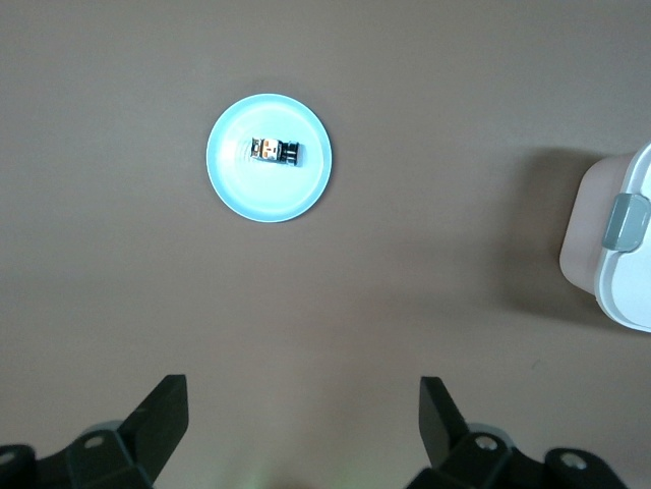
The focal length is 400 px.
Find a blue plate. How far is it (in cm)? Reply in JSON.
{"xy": [262, 191], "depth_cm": 59.8}
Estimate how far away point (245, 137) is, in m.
0.585
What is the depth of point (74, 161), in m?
0.607
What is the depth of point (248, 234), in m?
0.616
